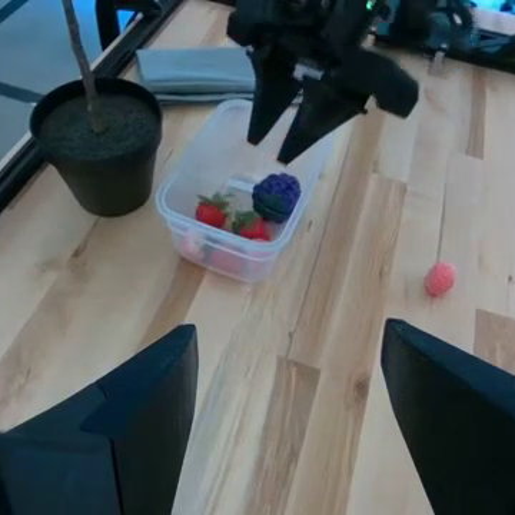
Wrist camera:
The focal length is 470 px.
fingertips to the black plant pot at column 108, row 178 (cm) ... 35.9
